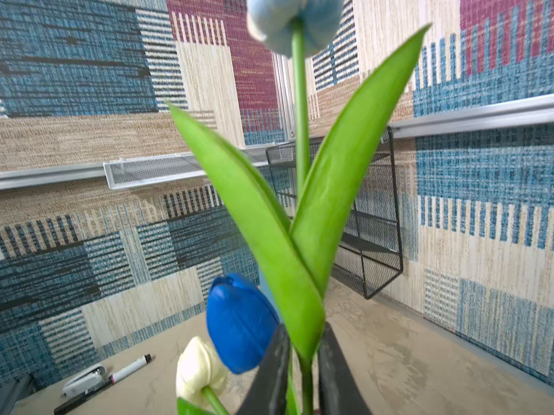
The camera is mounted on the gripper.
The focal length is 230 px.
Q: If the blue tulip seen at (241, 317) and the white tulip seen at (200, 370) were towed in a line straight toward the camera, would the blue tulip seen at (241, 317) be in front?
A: yes
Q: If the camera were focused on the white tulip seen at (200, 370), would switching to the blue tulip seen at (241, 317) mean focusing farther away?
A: no
